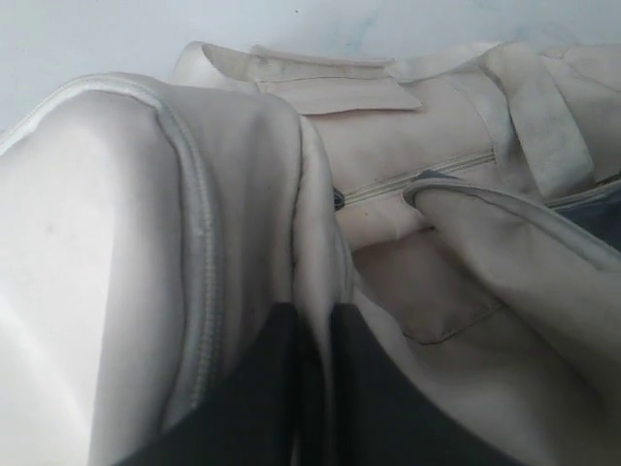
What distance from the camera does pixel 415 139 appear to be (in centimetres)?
29.5

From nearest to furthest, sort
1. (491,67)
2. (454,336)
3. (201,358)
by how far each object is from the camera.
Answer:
(201,358), (454,336), (491,67)

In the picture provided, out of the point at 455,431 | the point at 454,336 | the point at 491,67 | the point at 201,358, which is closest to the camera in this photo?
the point at 455,431

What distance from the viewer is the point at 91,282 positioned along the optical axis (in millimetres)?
100

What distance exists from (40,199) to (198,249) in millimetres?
39

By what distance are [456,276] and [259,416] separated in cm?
20.9

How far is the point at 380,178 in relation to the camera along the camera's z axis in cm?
27.9

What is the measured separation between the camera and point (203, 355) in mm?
95

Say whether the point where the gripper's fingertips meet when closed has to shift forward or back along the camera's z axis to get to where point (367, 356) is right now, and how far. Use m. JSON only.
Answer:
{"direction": "back", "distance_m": 0.030}

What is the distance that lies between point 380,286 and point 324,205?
0.460 ft

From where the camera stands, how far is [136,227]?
0.10 m

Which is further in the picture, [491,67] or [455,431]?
[491,67]

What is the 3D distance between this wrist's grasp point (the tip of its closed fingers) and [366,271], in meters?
0.14

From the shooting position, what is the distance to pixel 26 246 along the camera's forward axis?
110mm

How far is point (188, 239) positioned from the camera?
0.339ft

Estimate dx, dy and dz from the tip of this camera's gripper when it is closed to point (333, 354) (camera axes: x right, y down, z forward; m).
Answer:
(0.004, 0.000, -0.014)

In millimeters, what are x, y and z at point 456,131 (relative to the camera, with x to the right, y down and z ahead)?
(95, -51, 307)

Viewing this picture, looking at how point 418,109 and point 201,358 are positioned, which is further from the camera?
point 418,109

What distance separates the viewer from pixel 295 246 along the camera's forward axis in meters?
0.12

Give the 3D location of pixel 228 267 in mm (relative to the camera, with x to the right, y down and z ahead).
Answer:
(-18, 13, 108)

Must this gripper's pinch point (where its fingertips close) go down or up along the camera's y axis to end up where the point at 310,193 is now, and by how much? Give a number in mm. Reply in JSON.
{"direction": "up", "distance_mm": 37}

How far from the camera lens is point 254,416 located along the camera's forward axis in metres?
0.07

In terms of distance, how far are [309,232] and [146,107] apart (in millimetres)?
49

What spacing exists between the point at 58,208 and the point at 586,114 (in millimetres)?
324

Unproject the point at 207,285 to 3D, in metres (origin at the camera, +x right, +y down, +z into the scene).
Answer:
(-0.021, 0.016, 0.101)

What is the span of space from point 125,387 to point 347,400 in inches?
1.65

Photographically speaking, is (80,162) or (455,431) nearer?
(455,431)
